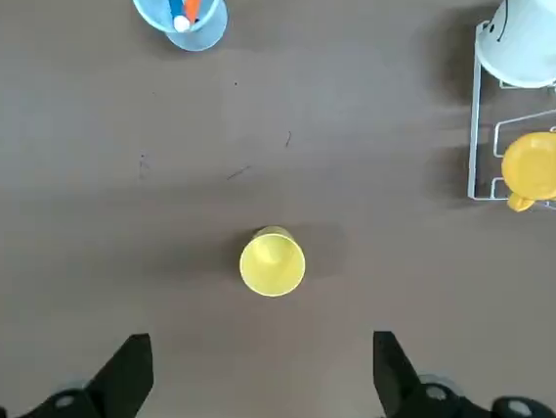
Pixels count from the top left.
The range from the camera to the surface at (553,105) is 0.48 m.
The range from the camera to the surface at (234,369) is 0.56 m.
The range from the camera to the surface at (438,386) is 0.10 m.
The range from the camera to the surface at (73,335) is 0.55 m.
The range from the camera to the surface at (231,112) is 0.49 m.
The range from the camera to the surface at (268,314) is 0.54 m.
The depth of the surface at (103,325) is 0.55 m.
